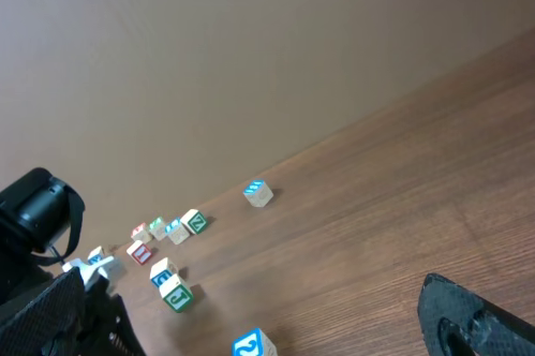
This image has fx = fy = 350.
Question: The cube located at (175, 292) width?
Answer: around 42 mm

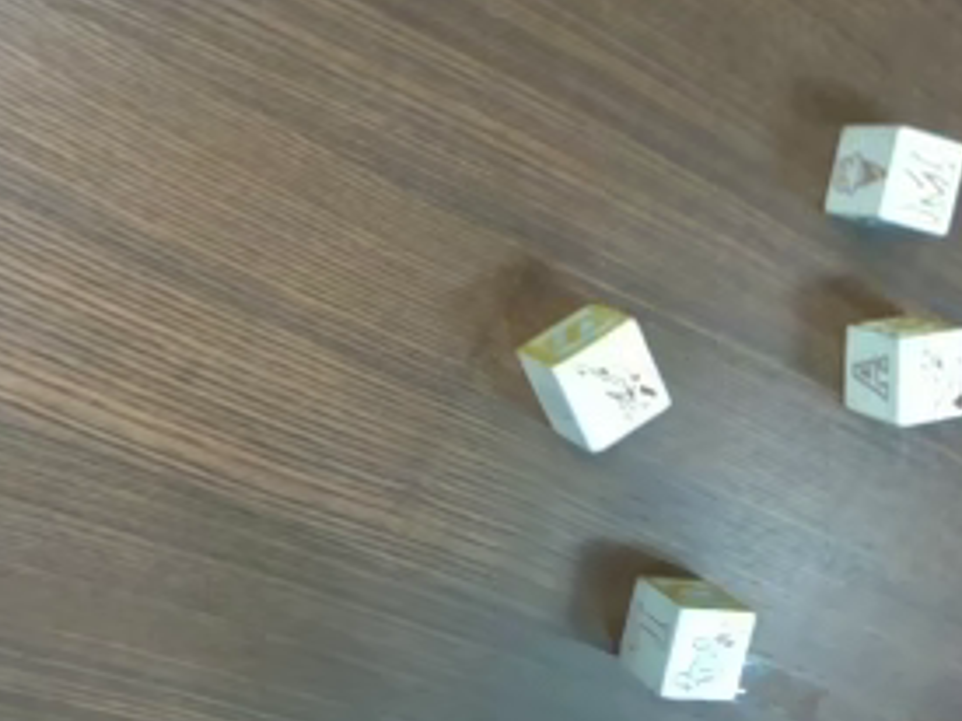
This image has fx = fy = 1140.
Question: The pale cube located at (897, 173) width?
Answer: around 39 mm

